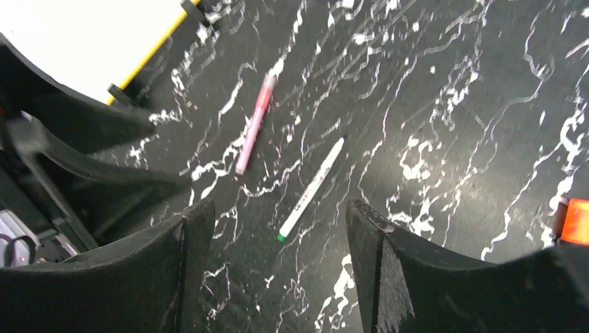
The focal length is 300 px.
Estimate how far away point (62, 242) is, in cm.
19.8
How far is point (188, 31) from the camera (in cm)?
46.3
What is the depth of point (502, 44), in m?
0.309
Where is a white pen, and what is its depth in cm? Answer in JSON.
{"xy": [319, 177], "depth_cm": 35.8}
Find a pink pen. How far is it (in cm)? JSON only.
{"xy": [269, 83], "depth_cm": 40.2}
